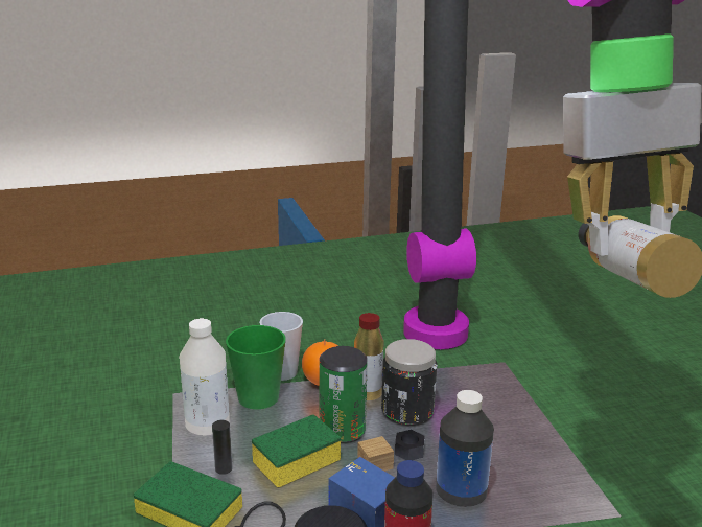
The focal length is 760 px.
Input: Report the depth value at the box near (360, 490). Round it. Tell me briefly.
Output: About 36 inches.
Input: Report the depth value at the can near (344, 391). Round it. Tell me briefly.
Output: About 40 inches.
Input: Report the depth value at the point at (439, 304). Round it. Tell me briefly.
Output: About 51 inches.
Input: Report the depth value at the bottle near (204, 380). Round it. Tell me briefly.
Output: About 41 inches.
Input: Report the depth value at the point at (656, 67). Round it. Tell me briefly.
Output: About 26 inches.
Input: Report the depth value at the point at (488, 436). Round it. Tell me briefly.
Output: About 36 inches.
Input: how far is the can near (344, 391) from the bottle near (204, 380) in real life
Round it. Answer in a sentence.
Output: I'd say 8 inches.
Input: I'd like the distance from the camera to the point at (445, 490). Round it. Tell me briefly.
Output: Somewhere near 37 inches.
